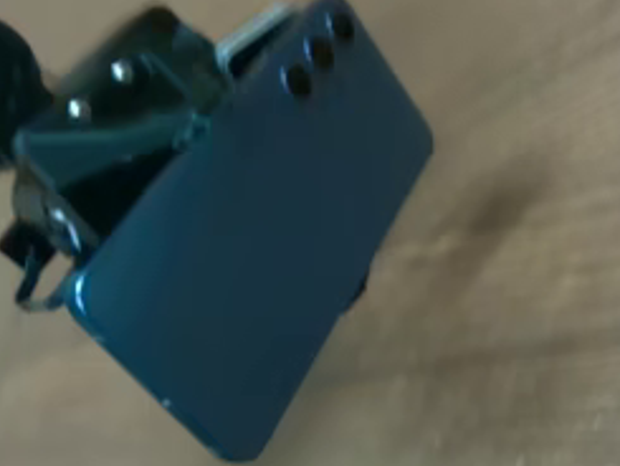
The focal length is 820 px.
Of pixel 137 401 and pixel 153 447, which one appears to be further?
pixel 137 401

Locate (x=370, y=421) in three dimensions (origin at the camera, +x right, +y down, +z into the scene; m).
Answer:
(0.035, 0.106, 0.453)

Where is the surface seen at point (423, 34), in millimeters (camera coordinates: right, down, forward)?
(80, -137, 578)

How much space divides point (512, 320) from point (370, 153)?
15.4 cm

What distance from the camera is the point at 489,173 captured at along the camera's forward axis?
0.463 m

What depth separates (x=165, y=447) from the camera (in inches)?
24.41

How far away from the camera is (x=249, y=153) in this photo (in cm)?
25.1

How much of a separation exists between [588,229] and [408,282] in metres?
0.122

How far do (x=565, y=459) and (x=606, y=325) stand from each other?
0.203 ft

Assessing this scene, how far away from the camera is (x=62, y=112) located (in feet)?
0.924

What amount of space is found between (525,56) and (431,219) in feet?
0.358

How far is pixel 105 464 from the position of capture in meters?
0.687

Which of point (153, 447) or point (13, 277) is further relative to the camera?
point (13, 277)

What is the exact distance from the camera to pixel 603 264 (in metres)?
0.373

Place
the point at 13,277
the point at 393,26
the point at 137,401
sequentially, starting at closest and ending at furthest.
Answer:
the point at 393,26 → the point at 137,401 → the point at 13,277

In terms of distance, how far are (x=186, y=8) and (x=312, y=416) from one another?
58.1cm

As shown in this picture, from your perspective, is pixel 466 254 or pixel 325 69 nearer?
pixel 325 69

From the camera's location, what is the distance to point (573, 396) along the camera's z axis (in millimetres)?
356

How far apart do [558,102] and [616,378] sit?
0.167 meters

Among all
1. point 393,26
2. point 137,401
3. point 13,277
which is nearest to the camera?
point 393,26

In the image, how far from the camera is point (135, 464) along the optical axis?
0.647 meters

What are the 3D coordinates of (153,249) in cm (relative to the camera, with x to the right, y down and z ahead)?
(-4.2, 0.5, 22.2)

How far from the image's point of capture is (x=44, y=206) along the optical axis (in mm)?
378
